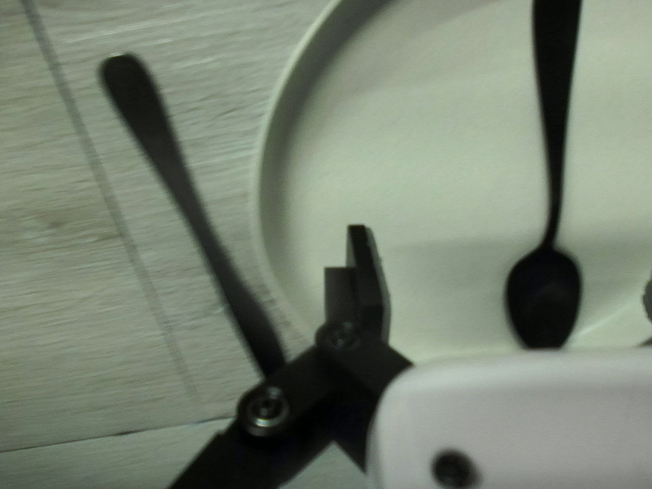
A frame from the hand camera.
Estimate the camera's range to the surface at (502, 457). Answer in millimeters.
That's 70 millimeters.
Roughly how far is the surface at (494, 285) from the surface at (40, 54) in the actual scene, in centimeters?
Somewhere around 25.5 centimeters.
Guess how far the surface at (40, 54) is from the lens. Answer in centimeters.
Estimated at 20.9 centimeters.
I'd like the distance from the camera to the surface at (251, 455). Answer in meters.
The camera is 0.093 meters from the surface at (251, 455).
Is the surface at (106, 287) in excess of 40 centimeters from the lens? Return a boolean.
false
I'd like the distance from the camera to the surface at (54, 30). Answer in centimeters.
Estimated at 20.5 centimeters.
